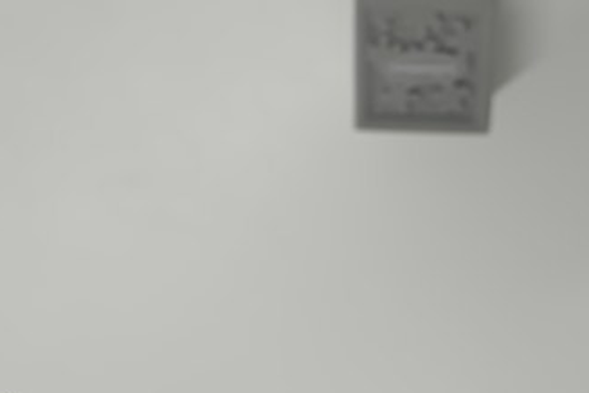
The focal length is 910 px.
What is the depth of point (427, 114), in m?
0.362
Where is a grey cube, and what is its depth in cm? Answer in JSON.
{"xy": [422, 33], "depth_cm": 35.4}
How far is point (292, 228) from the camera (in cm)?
43.2
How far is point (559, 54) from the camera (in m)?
0.405
